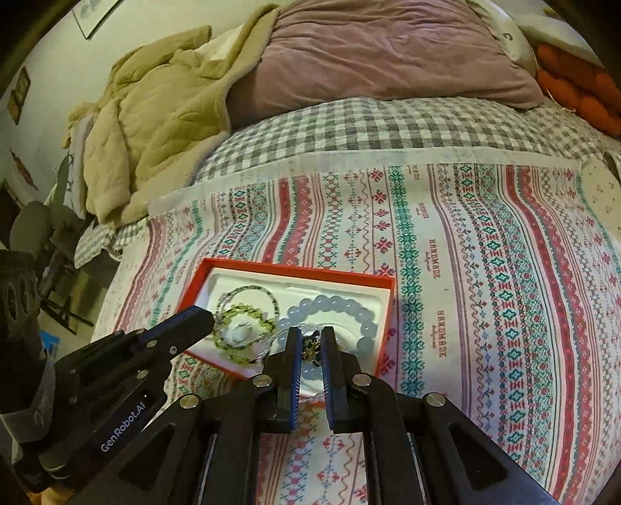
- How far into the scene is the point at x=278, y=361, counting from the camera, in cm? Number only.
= 9.7
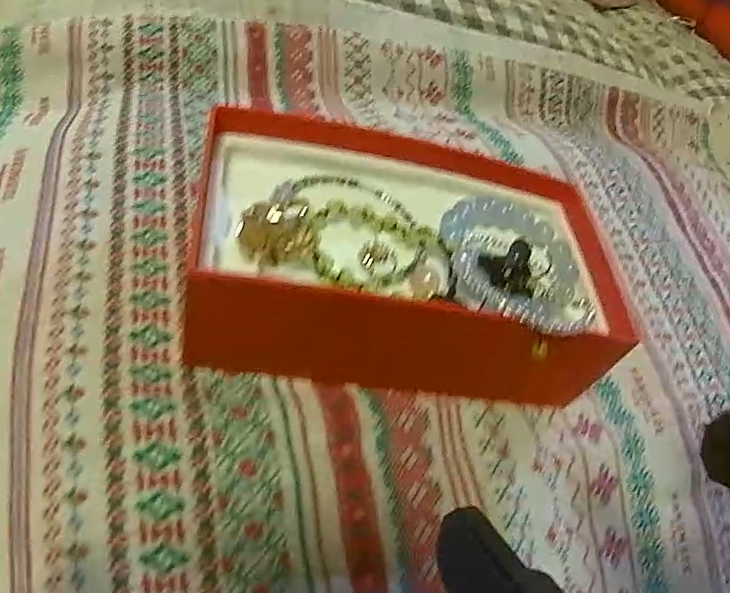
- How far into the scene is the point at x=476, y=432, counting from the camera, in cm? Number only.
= 21.6
